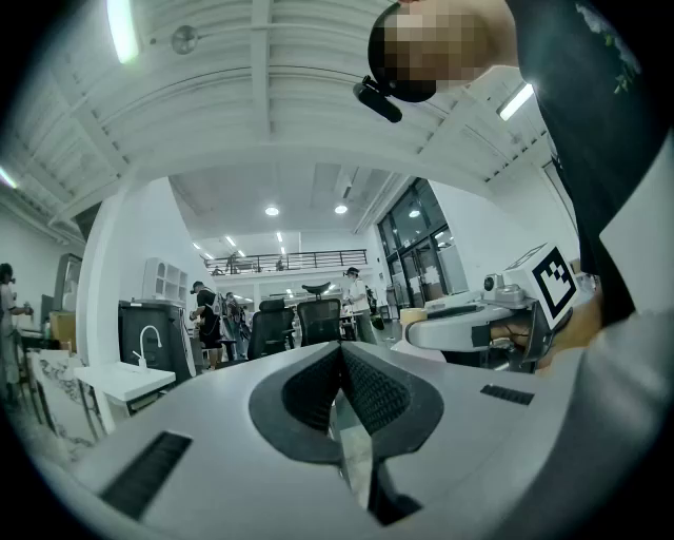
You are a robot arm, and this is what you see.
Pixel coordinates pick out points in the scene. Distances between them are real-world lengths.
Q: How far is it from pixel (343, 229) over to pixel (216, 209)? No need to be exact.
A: 579 centimeters
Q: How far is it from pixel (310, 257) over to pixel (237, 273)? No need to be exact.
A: 319 centimeters
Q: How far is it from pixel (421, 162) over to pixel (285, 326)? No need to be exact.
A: 250 centimeters
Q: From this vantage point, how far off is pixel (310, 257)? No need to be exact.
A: 703 centimeters
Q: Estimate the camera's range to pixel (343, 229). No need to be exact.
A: 780 centimeters
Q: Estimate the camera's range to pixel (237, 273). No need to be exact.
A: 598 centimeters
